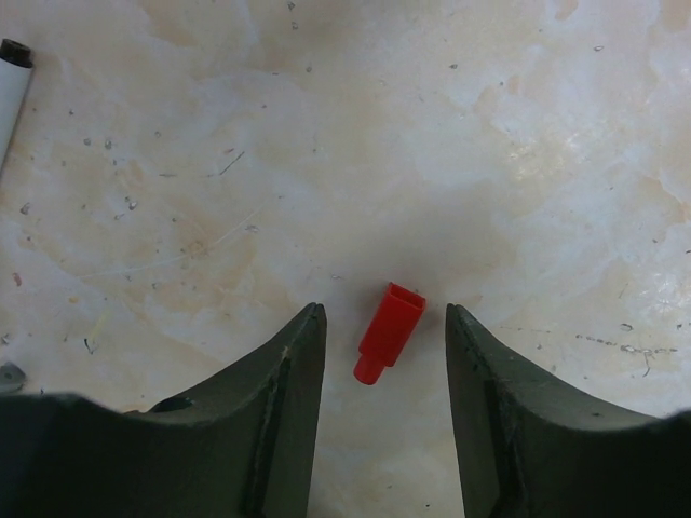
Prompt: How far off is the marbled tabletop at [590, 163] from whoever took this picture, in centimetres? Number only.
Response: 13.2

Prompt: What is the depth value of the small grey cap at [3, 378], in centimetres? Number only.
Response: 19.2

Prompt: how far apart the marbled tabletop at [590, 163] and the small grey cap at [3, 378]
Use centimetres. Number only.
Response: 22.7

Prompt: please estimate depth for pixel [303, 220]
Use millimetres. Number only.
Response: 155

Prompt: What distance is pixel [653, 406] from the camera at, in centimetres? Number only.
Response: 15.0

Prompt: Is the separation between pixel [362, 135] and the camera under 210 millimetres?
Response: Yep

